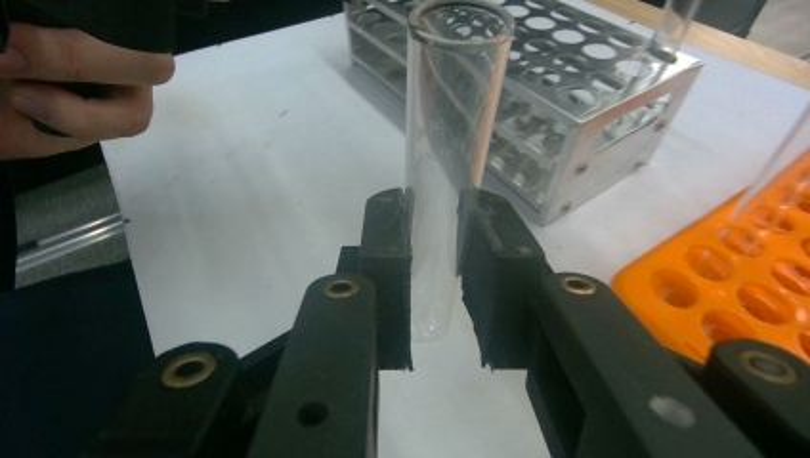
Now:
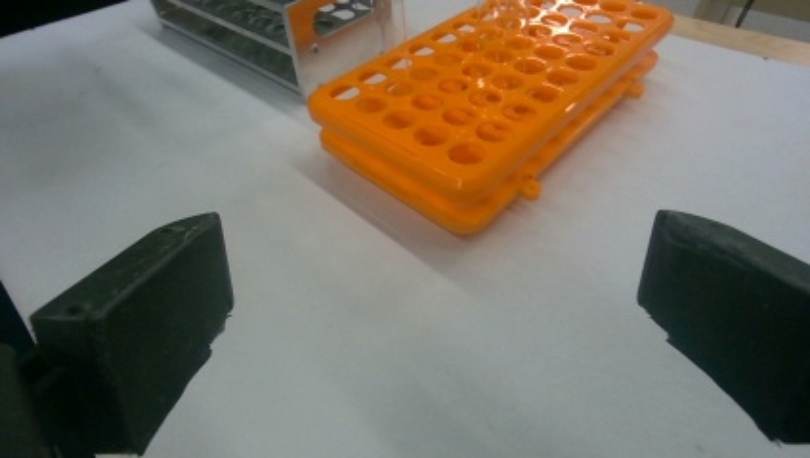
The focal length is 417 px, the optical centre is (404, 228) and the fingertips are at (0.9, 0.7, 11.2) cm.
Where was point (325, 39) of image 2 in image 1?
[597, 152]
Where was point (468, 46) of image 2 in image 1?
out of view
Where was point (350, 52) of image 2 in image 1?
[612, 165]
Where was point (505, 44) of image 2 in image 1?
out of view
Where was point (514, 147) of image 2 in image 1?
out of view
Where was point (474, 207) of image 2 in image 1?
out of view
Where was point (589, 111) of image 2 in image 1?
out of view
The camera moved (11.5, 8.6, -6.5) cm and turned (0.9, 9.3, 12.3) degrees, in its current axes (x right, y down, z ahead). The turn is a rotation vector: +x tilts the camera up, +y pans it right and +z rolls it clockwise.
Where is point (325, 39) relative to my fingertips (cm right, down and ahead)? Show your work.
Same point in image 1: (597, 152)
Lens distortion: small
Corrected for the turn = (597, 152) rotated by (-0.9, -9.3, -12.3) degrees = (502, 133)
Disparity in x = 502 − 325 = 177 px
Pixels from centre = 502 − 404 = 98 px
Depth = (focal length × move right − pixels from centre × move ahead) / disparity = (417 × 11.5 − 98 × (-6.5)) / 177 = (4795.5 − (-637)) / 177 = 5432.5 / 177 = 30.7 cm
Right of the camera ≈ -5.8 cm
Down from the camera ≈ -14.1 cm
From the fingertips = (right, down, depth) − fingertips = (-5.8, -14.1, 30.7) − (0.9, 0.7, 11.2) = (-6.7, -14.8, 19.5) cm
Between the fingers? no
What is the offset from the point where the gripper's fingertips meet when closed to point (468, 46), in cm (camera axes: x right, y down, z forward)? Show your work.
Same point in image 1: out of view, so can't triangulate
Depth by eye ≈ 27.9 cm
Right of the camera ≈ 4.4 cm
Down from the camera ≈ -12.3 cm
From the fingertips = (right, down, depth) − fingertips = (4.4, -12.3, 27.9) − (0.9, 0.7, 11.2) = (3.5, -13.0, 16.7) cm
Between the fingers? no
